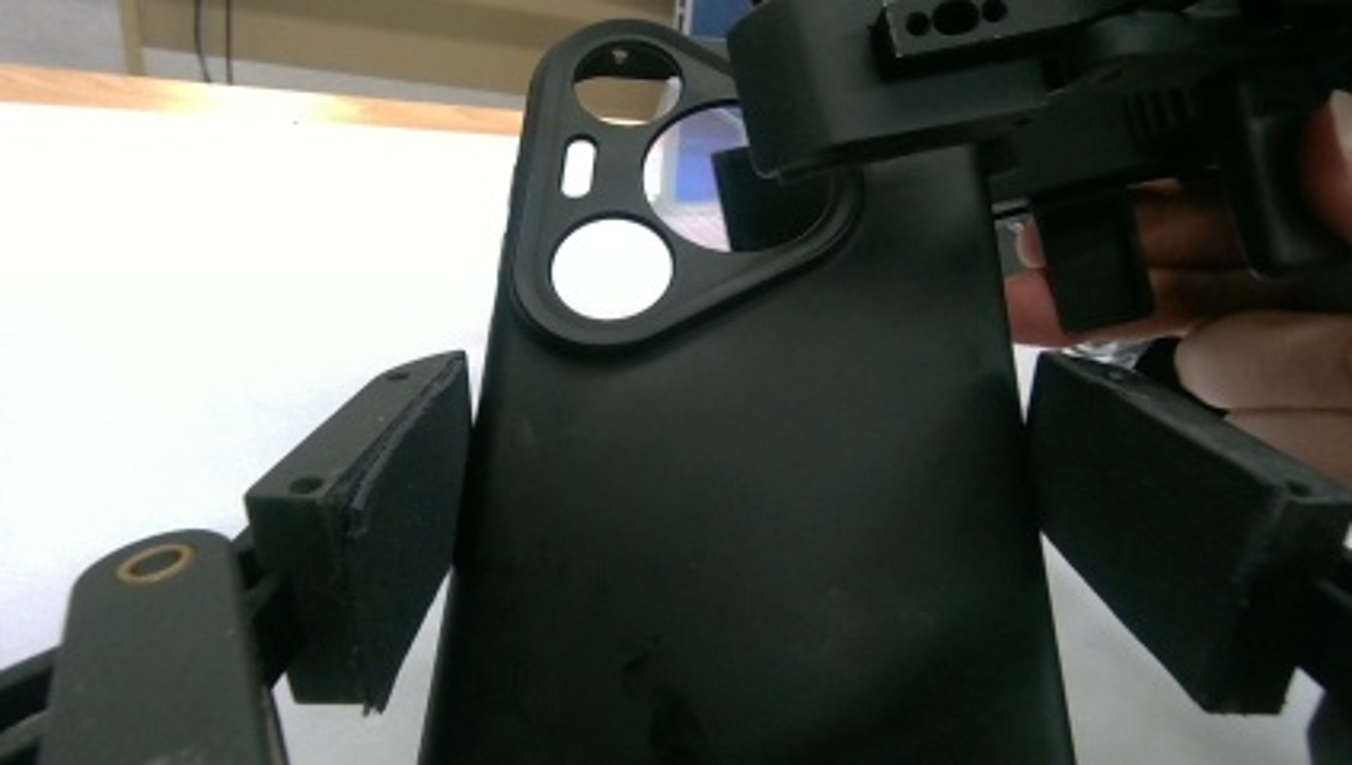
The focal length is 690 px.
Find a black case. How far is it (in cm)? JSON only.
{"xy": [747, 594], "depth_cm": 7.9}
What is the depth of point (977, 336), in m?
0.090
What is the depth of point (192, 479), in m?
0.178
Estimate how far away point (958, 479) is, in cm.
8.4
